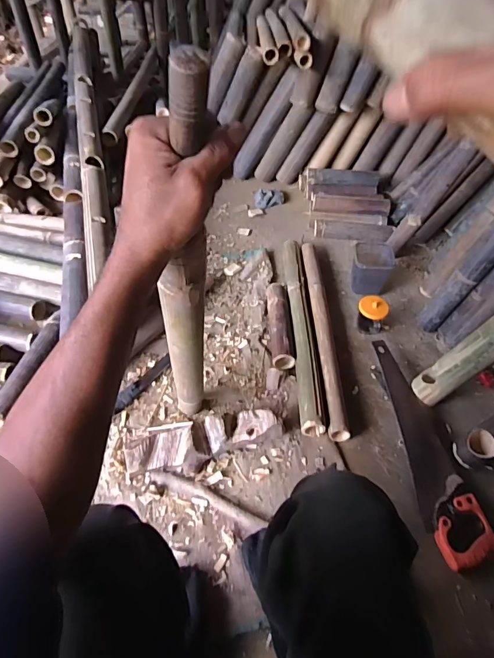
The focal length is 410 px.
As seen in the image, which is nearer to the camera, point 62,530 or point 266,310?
point 62,530

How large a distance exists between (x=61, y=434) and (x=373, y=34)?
303mm

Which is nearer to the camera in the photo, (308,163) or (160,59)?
(308,163)

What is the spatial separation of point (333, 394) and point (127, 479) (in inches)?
18.75

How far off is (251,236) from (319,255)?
0.242m

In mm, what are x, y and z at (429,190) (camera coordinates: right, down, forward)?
(525, -397, 1152)

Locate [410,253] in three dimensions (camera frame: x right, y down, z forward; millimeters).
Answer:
(558, -258, 1384)

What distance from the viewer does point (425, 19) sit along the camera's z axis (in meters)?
0.169

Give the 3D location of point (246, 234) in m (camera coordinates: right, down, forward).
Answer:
(-0.001, -0.326, 1.398)

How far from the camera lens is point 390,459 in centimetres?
89.6

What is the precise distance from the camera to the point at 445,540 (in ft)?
2.489

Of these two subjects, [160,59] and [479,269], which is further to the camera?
[160,59]

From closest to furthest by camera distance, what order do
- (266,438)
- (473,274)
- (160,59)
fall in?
(266,438) < (473,274) < (160,59)

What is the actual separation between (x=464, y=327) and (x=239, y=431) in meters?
0.616

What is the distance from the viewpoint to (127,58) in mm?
2137

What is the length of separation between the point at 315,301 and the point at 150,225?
0.888 meters

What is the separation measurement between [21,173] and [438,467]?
147.7cm

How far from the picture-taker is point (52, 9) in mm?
1886

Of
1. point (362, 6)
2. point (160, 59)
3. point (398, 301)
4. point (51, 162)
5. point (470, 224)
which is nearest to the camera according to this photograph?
point (362, 6)

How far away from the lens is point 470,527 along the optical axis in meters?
0.771

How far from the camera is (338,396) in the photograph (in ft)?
3.105

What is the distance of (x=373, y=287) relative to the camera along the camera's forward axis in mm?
1179

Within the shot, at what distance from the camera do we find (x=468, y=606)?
2.354 feet
